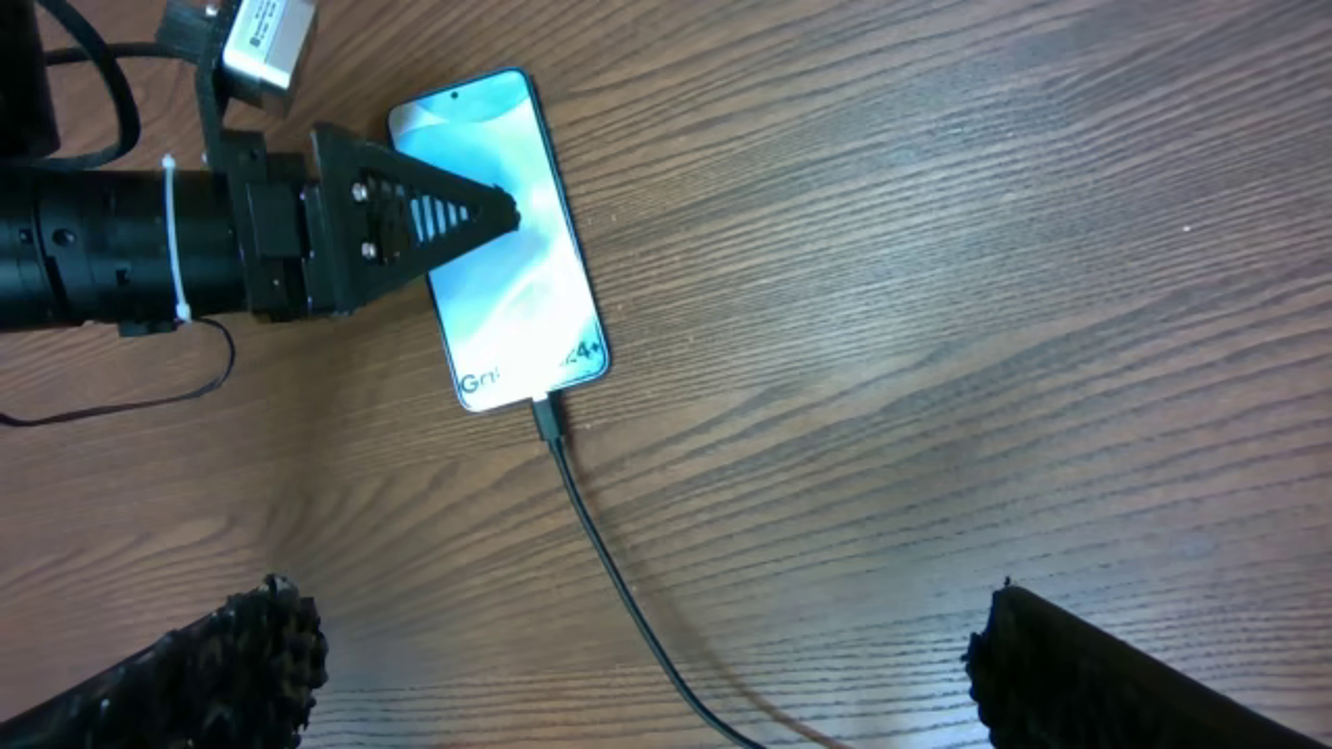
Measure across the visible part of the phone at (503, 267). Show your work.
True size ≈ 16.3 cm
Opposite edges: (452, 86), (539, 394)
Size in pixels = √((539 − 452)² + (394 − 86)²) = 320 px
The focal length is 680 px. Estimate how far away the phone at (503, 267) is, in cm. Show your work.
Distance = focal length × true size / size in pixels = 680 × 16.3 / 320 = 34.6 cm
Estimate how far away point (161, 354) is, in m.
0.44
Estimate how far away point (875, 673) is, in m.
0.30
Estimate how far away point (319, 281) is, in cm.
24.3
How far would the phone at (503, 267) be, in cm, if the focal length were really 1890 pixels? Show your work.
Distance = focal length × true size / size in pixels = 1890 × 16.3 / 320 = 96.3 cm
